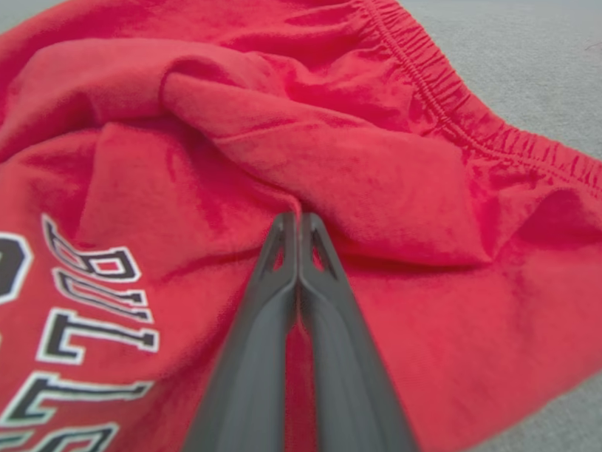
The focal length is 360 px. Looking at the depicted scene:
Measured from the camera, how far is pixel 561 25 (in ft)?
1.004

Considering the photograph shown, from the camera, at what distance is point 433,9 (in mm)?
291

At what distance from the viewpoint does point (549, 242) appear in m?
0.131

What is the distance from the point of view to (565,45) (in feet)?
0.900

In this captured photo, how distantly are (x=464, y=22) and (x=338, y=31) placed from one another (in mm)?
182

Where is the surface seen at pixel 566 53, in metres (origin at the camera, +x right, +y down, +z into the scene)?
(0.208, -0.134, 0.262)

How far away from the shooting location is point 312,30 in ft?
0.531

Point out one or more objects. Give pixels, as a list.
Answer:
- garment (353, 166)

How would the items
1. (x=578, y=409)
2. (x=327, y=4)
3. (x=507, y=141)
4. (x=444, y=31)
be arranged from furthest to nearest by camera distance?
(x=444, y=31) → (x=327, y=4) → (x=507, y=141) → (x=578, y=409)

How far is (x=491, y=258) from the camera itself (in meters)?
0.122

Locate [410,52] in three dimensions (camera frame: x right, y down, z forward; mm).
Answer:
(49, -77, 153)

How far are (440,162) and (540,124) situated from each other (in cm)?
12.1

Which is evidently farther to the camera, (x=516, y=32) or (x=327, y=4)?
(x=516, y=32)

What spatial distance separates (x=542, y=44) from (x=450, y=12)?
0.079 meters

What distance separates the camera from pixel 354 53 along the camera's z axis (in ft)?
0.522

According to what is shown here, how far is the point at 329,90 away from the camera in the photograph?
14.8cm

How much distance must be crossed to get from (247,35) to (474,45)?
0.590 feet

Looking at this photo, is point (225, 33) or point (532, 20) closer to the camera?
point (225, 33)
